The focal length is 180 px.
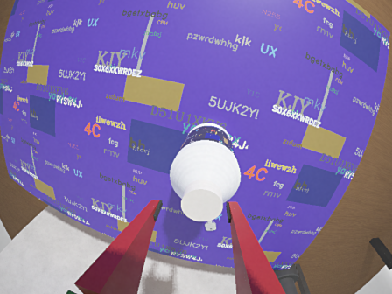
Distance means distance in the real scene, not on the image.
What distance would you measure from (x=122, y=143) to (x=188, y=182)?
0.17m

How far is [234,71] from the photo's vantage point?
21.2cm

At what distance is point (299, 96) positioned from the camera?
8.34 inches

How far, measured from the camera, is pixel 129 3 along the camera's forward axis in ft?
0.62

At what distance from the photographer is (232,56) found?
0.21 metres

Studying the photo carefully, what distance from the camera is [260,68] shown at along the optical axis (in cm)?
20.7

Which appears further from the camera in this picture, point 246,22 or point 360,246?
point 360,246

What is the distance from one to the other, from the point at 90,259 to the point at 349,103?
0.80m

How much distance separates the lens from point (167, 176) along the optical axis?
0.892 ft

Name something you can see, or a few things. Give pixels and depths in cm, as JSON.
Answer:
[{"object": "key", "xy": [210, 225], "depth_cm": 29.4}, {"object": "bottle", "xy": [204, 171], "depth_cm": 13.6}]

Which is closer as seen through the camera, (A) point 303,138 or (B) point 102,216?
(A) point 303,138

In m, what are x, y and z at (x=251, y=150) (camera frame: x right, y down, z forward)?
(0.079, 0.004, 0.245)

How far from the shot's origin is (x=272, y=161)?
0.25 metres

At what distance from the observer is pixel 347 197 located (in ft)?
3.69

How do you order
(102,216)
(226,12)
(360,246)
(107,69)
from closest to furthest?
(226,12) → (107,69) → (102,216) → (360,246)

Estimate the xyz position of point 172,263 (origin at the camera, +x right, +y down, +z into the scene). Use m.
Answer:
(-0.089, 0.421, 0.546)

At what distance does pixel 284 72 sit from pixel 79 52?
12.45 inches

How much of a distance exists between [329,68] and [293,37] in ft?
0.23
